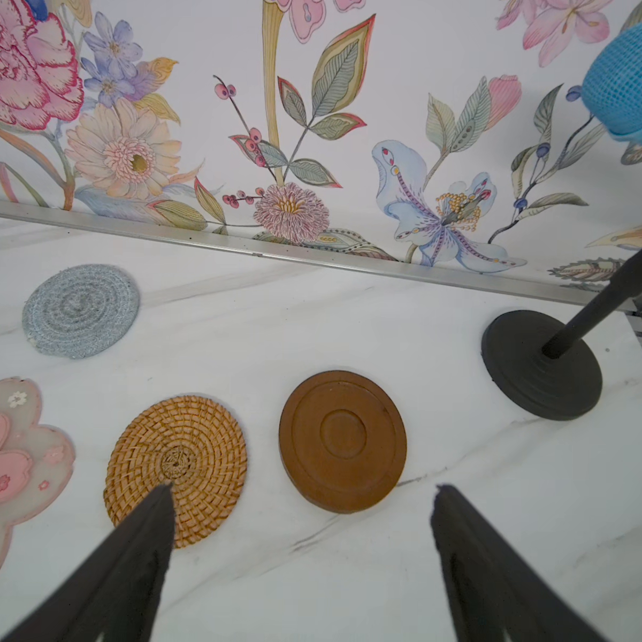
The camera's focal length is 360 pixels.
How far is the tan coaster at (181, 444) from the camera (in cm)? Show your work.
True span ≈ 10.7 cm
Edge pixels: (116, 443), (240, 491)
Span in pixels = √((240 − 116)² + (491 − 443)²) = 133 px
Depth = focal length × true span / span in pixels = 360 × 10.7 / 133 = 29.0 cm
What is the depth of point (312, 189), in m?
0.403
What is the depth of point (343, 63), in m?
0.309
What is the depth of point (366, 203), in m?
0.409
